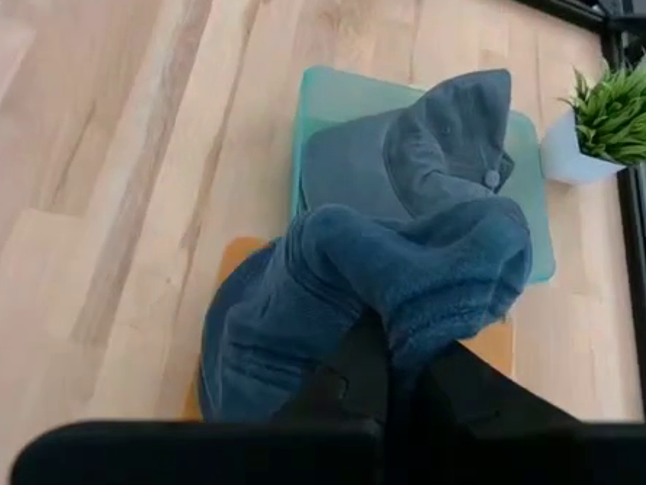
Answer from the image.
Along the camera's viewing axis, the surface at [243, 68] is 496 mm out.
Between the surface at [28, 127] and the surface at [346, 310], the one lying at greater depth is the surface at [28, 127].
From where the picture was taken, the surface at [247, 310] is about 142 mm away.
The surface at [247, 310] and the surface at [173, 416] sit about 269 mm from each other.
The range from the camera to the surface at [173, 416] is 367 mm.
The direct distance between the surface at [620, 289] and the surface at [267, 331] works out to 544 mm.
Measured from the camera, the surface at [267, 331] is 134 mm away.
